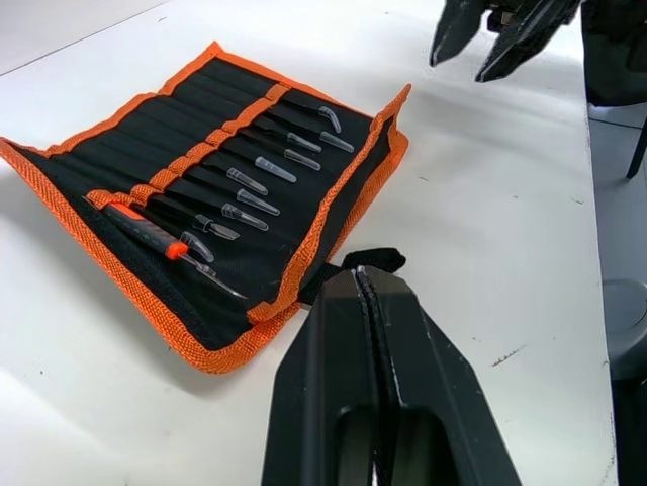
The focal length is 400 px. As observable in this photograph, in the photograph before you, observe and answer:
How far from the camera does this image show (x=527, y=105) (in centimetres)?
30.1

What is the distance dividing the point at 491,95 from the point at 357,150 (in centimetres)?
14.2

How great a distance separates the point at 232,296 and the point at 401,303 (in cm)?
10.2

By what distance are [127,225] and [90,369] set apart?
61mm

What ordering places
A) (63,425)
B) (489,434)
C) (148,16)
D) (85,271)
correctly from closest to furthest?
(489,434), (63,425), (85,271), (148,16)

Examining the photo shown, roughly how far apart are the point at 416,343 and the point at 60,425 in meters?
0.12

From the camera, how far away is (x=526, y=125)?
28.2 cm

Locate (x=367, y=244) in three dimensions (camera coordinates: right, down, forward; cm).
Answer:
(2.1, 0.2, 19.1)

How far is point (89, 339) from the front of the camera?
0.14m

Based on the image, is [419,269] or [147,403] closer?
[147,403]

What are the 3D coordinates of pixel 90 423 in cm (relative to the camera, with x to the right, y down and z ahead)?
(-7.4, 5.8, 12.5)

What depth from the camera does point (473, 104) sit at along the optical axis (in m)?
0.29

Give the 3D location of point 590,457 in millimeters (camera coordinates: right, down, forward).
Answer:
(92, 74, 134)

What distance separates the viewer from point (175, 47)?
298 millimetres

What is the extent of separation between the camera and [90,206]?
0.17 m

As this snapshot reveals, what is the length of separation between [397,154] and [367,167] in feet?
0.10

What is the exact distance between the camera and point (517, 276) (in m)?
0.19

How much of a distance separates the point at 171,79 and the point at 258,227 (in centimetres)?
14.4

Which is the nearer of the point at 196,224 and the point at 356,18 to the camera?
the point at 196,224

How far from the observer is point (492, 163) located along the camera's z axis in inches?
9.66

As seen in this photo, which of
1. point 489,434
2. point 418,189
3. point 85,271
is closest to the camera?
point 489,434

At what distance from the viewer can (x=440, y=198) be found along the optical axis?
21.8 centimetres

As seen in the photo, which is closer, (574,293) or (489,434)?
(489,434)
